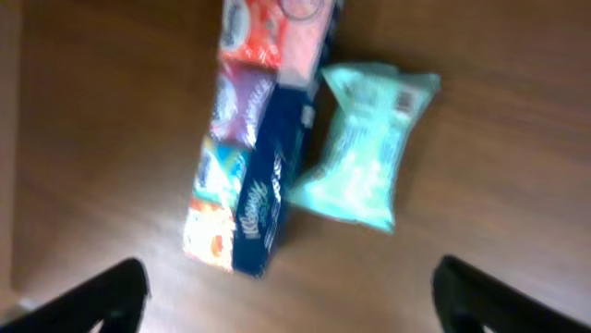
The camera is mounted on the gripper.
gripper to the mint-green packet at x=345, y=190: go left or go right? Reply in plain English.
Right, no doubt.
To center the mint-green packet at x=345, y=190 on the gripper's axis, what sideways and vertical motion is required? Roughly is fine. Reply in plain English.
Shift 37 mm right and 41 mm down.
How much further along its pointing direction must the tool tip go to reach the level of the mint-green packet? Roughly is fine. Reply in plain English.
Something like 122 mm.
